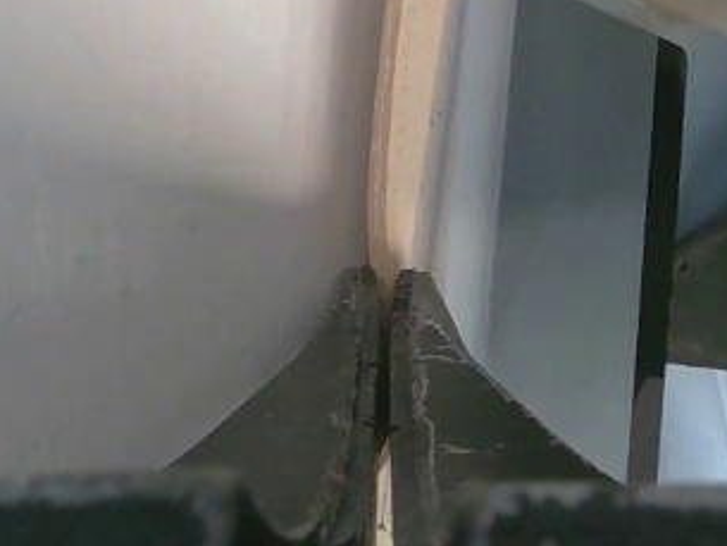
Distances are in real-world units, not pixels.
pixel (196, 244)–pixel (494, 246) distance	5.3 centimetres
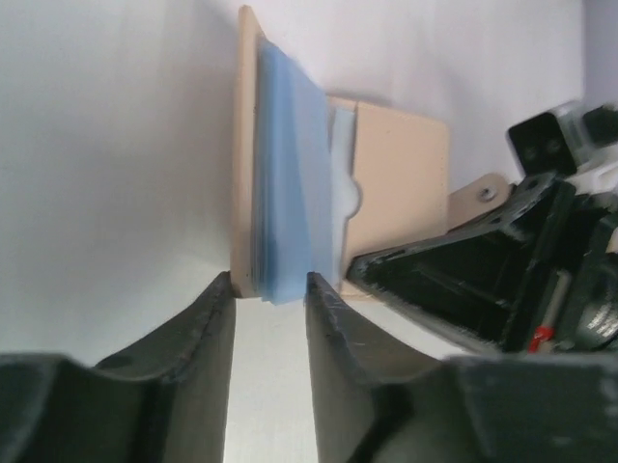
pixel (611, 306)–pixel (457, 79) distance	20.5 centimetres
